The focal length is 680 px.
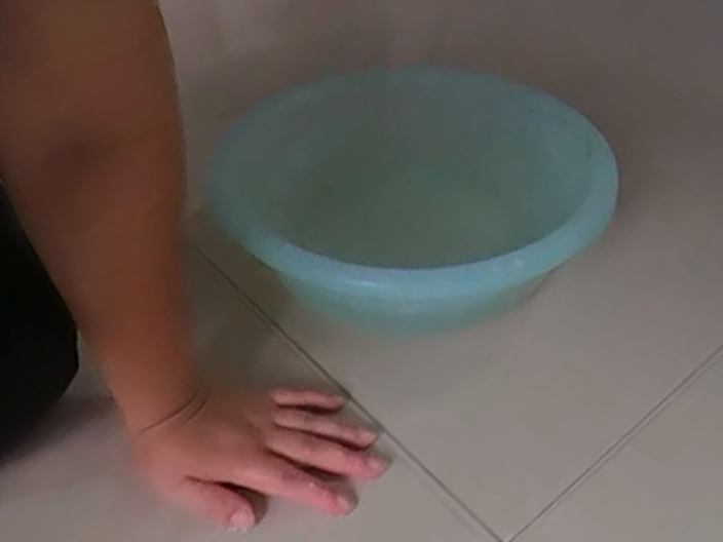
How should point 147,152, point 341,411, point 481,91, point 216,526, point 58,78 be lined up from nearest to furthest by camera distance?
1. point 58,78
2. point 147,152
3. point 216,526
4. point 341,411
5. point 481,91

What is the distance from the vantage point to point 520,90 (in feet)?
2.17

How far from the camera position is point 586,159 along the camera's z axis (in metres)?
0.57

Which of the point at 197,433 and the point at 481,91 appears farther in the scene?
the point at 481,91

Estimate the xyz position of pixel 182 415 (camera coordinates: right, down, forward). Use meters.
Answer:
(-0.112, 0.091, 0.425)

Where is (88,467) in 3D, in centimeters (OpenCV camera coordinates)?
(-17.5, 12.6, 43.4)

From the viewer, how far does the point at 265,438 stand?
1.439 ft

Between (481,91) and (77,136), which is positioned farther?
(481,91)

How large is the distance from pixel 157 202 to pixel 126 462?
177mm

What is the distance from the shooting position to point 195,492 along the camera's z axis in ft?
1.37

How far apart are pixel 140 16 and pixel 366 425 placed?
0.29 meters

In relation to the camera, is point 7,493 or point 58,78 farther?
point 7,493

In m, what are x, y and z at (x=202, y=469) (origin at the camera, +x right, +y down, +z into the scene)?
(-0.097, 0.122, 0.416)

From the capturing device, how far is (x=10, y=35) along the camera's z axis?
29.7 cm

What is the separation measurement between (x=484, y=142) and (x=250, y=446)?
35.7 cm

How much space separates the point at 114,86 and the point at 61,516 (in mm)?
269

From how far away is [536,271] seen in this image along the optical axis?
1.488ft

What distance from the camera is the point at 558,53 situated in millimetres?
626

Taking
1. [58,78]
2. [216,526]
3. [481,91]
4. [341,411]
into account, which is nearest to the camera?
[58,78]

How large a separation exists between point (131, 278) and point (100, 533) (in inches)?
6.43

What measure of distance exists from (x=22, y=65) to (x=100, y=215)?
0.271 ft

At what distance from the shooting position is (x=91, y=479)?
430mm

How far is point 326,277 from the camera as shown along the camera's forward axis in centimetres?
45.2
